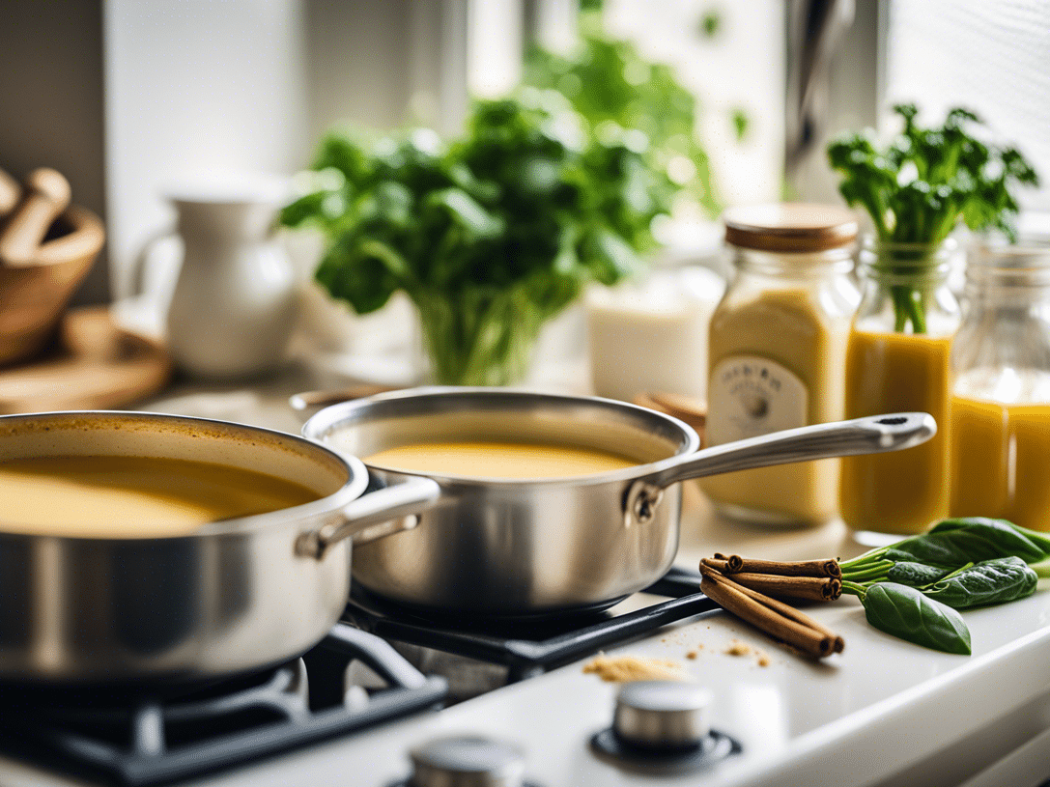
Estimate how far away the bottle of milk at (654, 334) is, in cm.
140.9
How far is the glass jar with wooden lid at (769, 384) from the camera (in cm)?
103.2
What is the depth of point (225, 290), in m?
1.641
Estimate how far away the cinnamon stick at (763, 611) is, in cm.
76.3
